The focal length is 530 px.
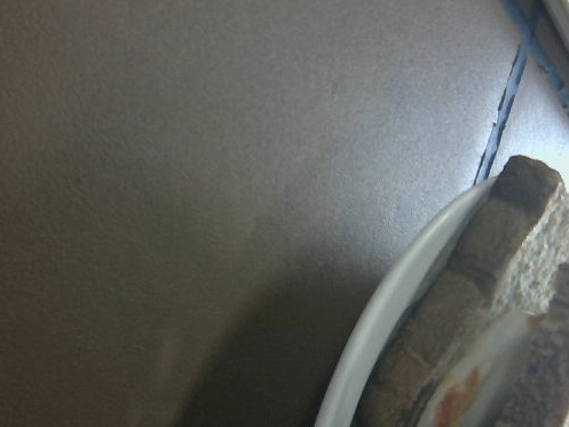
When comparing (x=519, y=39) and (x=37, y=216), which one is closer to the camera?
(x=37, y=216)

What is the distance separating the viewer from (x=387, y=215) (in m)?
0.182

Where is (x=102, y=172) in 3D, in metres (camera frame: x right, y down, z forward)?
(-0.038, -0.009, 0.114)

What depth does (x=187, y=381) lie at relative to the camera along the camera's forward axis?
0.443ft

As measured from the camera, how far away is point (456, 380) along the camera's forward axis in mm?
150

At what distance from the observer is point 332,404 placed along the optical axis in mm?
130

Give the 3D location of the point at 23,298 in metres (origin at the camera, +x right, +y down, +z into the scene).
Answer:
(-0.051, 0.017, 0.106)

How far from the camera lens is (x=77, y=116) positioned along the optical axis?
0.358 feet

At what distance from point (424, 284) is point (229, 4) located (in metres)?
0.092

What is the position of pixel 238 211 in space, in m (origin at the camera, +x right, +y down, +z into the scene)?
(-0.012, -0.001, 0.139)

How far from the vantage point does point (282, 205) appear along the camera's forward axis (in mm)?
149

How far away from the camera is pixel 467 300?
6.01 inches

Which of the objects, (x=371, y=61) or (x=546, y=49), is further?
(x=546, y=49)

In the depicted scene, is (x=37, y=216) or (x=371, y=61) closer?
(x=37, y=216)

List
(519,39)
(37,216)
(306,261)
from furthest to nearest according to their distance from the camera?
(519,39)
(306,261)
(37,216)

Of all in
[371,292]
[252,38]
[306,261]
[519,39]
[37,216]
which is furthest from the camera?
[519,39]

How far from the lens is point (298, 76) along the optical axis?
0.483 ft

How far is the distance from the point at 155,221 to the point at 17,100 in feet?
0.124

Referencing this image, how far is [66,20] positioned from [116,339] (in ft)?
0.222

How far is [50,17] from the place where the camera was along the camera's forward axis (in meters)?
0.104

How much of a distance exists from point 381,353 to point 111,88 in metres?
0.100

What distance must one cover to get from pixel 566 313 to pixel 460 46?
0.344 ft

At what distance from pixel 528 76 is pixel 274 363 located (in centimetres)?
17.6
